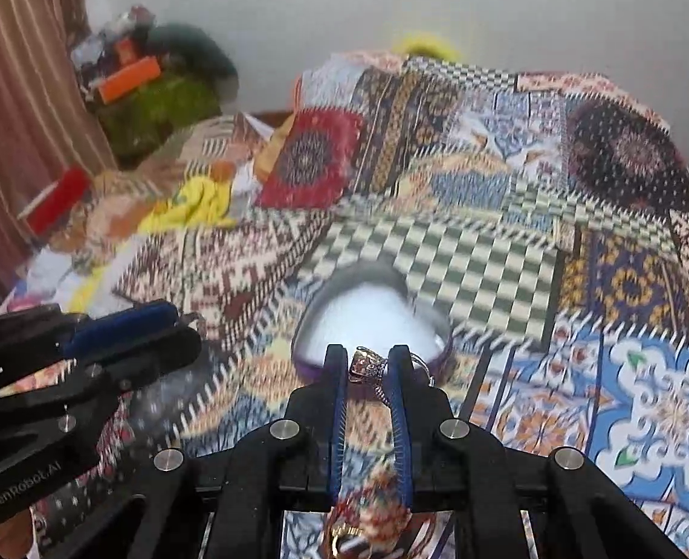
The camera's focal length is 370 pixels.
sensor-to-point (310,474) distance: 7.0 cm
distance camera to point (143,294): 34.7 cm
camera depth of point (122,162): 160.8 cm
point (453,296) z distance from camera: 28.2 cm
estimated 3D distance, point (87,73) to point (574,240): 199.5 cm
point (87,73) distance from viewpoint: 127.2 cm
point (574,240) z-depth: 29.2 cm
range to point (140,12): 122.5 cm
